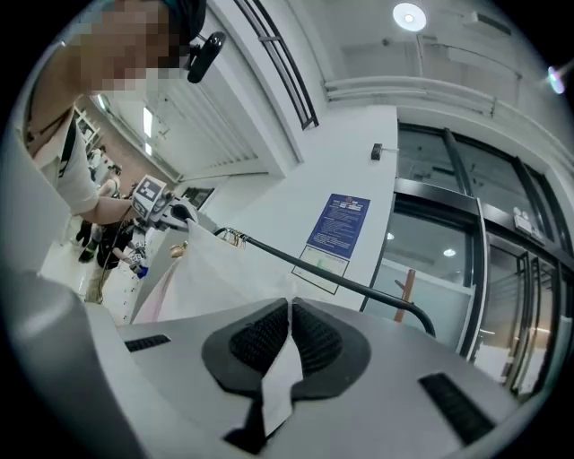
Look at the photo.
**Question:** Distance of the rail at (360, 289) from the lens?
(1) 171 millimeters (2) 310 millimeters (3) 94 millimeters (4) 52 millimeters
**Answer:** 2

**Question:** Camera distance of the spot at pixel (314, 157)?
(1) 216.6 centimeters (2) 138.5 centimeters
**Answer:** 2

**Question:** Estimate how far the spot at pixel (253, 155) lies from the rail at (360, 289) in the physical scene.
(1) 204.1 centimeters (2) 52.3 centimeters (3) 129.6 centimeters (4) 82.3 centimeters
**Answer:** 1

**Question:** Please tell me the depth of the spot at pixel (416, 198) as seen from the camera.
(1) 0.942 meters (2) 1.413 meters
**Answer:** 1

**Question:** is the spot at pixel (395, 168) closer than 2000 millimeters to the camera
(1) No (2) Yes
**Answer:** 2

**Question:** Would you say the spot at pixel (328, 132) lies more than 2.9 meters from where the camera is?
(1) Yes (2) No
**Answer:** 2

